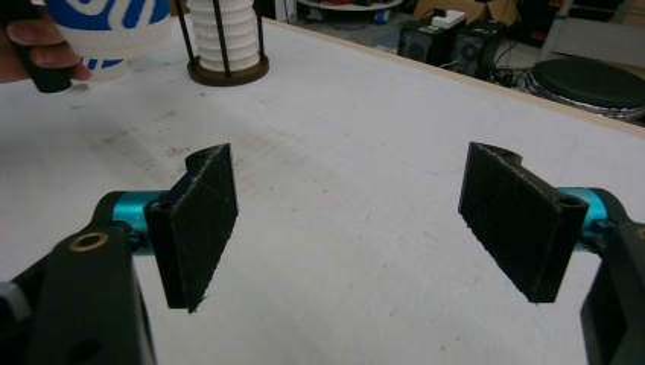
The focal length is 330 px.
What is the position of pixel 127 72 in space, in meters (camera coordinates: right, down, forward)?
(-0.263, -0.148, 0.442)

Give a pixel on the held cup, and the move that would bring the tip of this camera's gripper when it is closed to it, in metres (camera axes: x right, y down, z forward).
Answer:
(107, 29), offset (-0.124, -0.088, 0.063)

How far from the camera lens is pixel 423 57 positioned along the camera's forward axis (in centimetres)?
152.3

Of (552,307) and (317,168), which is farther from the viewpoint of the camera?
(317,168)

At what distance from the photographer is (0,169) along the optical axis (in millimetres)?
286

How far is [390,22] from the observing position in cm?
295.3

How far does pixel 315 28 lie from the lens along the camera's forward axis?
9.209 ft

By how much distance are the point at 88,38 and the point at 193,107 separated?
0.20 metres

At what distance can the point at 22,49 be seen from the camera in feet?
0.76

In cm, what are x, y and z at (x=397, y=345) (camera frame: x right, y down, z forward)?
(4.1, 8.9, 17.9)

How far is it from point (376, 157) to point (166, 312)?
0.21 metres

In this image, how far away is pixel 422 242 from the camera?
0.23 meters

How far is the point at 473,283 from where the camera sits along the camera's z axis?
0.682ft

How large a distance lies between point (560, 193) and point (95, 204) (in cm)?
29.4

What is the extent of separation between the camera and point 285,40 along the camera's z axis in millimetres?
545

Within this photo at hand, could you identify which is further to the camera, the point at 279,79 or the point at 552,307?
the point at 279,79

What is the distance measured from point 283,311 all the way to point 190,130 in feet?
0.73

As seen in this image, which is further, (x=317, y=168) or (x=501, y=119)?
(x=501, y=119)
